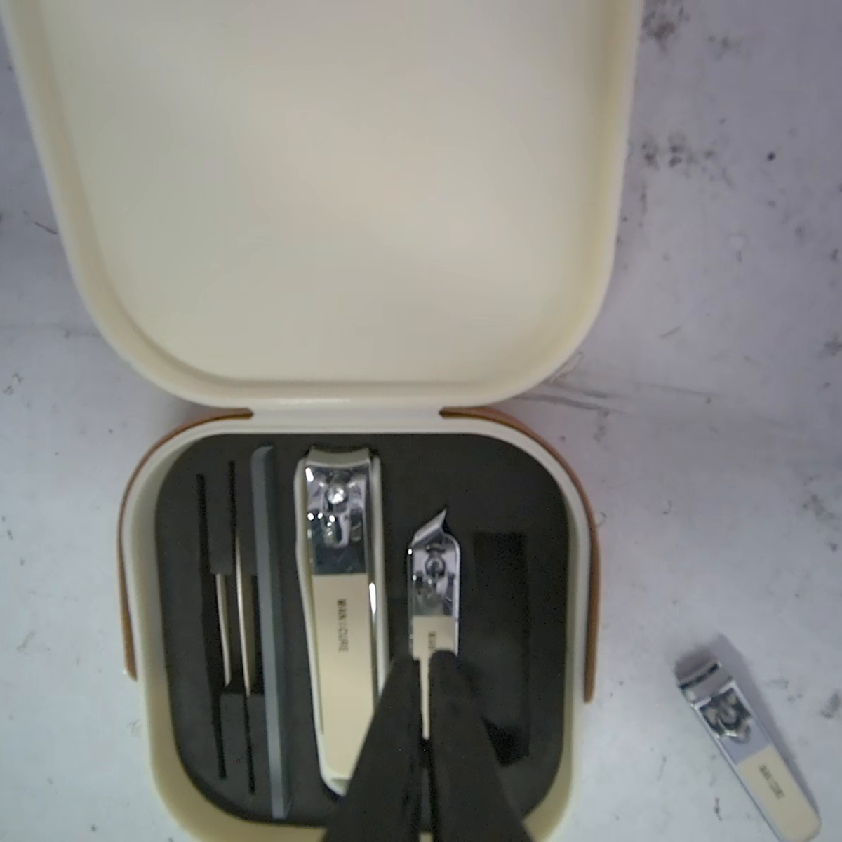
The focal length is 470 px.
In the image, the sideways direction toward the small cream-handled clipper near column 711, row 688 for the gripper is right.
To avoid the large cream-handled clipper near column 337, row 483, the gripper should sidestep right.
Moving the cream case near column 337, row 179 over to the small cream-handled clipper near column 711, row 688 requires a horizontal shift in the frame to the right.
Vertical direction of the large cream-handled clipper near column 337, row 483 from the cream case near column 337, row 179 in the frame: down
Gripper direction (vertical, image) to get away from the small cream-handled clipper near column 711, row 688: up.
